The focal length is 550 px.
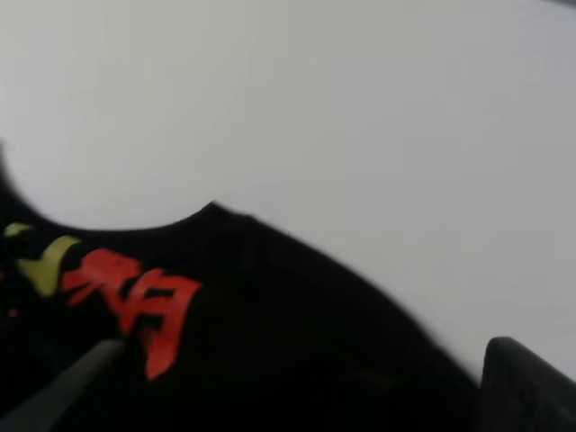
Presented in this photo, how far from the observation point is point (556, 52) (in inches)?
11.63

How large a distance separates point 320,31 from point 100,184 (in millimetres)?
144

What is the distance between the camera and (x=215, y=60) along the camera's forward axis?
299mm

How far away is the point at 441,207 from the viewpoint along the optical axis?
26.7 cm

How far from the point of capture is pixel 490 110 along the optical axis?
28.5 centimetres

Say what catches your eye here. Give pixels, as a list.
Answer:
- T-shirt (271, 361)

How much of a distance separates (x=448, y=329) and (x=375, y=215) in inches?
2.45

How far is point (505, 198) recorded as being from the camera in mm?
267

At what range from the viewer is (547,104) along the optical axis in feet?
0.937

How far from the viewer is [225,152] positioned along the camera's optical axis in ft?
0.919

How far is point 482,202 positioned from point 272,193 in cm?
10.2

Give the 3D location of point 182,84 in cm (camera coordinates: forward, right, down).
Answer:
(29.5, -5.8, -7.1)

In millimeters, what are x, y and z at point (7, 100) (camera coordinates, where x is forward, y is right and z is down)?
(294, -150, -62)

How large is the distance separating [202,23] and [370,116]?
108 millimetres

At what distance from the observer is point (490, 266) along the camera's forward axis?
0.255m
